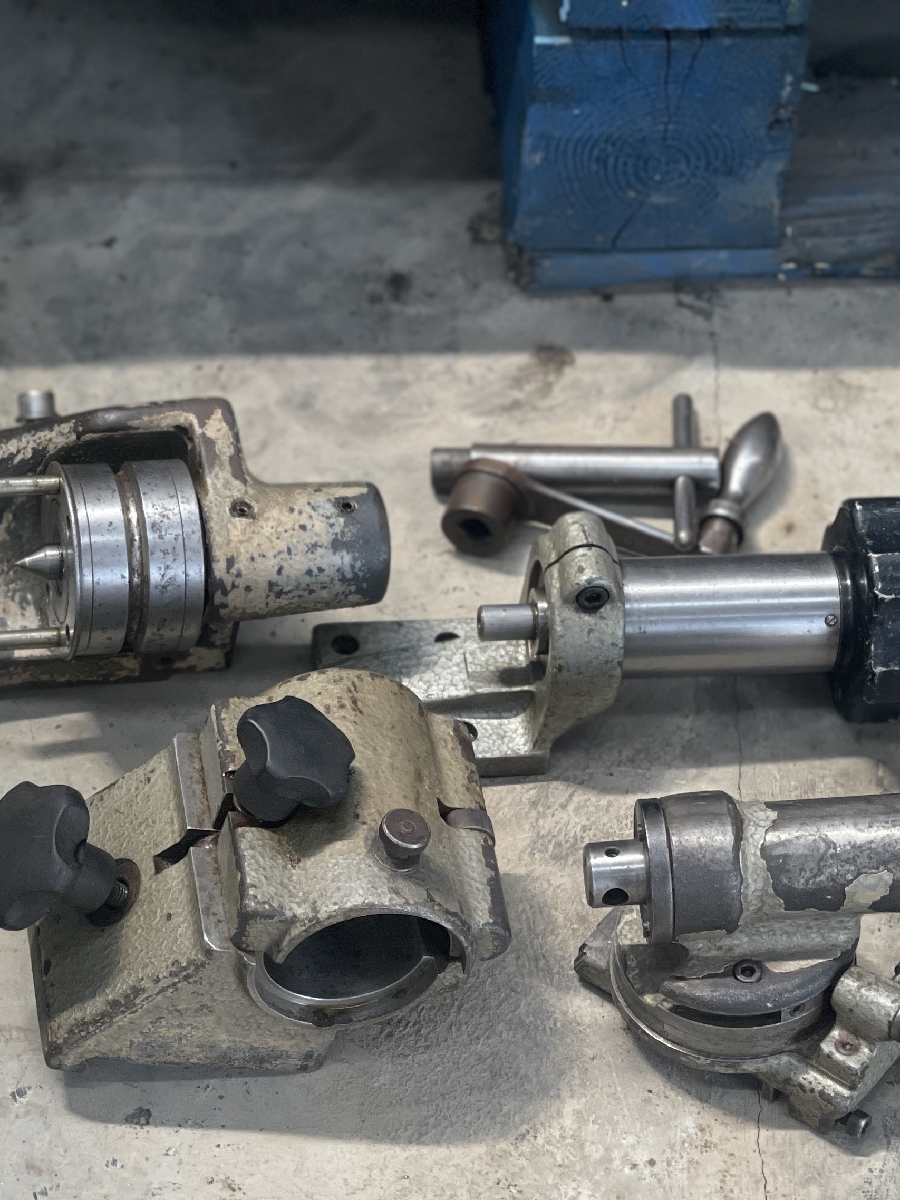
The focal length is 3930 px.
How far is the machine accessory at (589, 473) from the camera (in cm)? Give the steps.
Endpoints: (431, 473), (777, 473)
True size ≈ 12.0 cm
Apparent size = 777 - 431 = 346 px
Distance from the camera = focal length · true size / apparent size = 3930 · 12.0 / 346 = 136.3 cm
